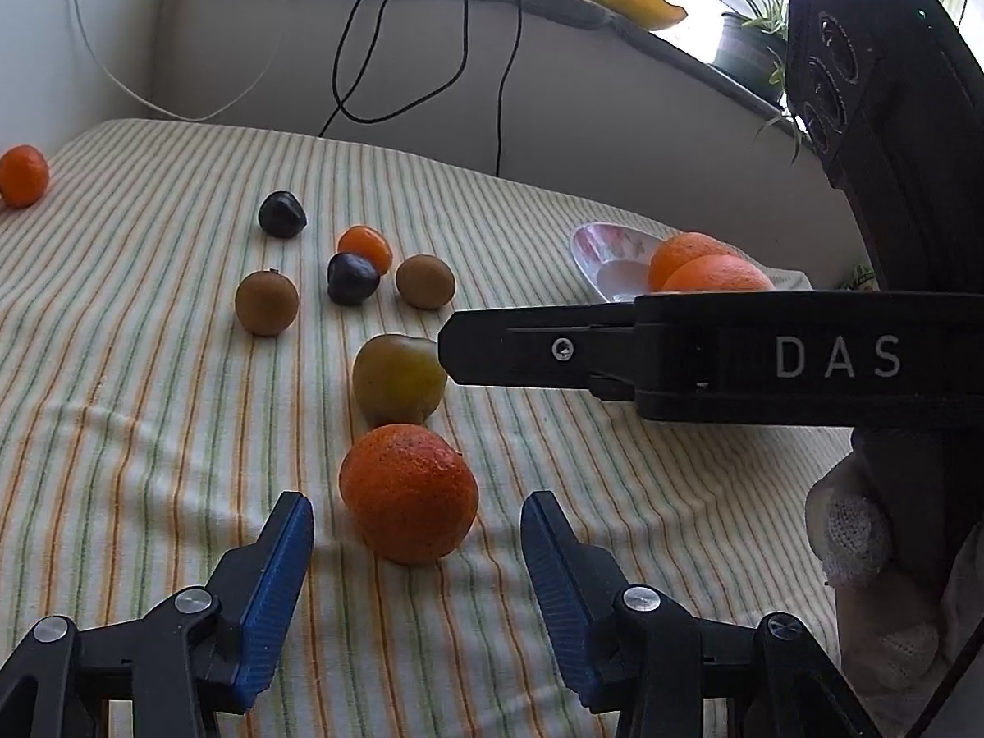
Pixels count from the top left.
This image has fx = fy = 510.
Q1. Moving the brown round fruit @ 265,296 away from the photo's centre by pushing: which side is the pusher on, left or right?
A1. right

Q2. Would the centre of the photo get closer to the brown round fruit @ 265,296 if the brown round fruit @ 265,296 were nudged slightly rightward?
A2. yes

